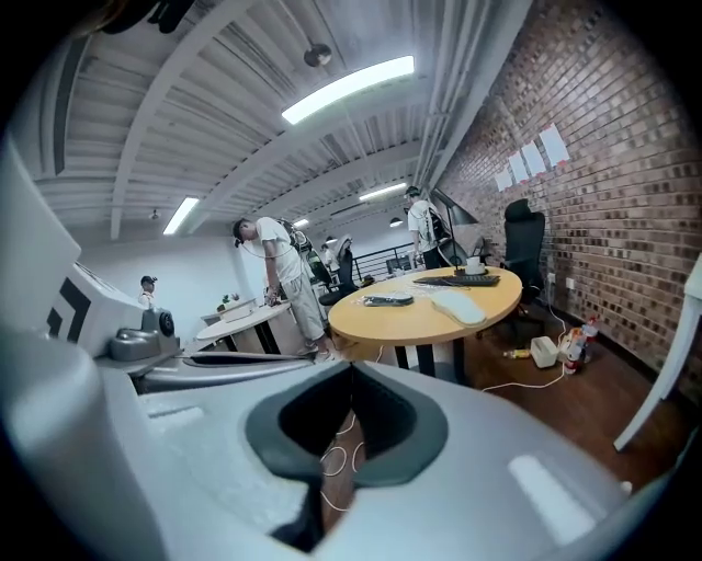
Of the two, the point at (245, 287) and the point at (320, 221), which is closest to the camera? The point at (245, 287).
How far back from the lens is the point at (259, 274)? 4.68 metres.
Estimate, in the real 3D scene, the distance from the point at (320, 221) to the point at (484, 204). 4.60 metres.
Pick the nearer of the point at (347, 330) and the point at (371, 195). The point at (347, 330).
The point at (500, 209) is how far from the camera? 1.66 metres.
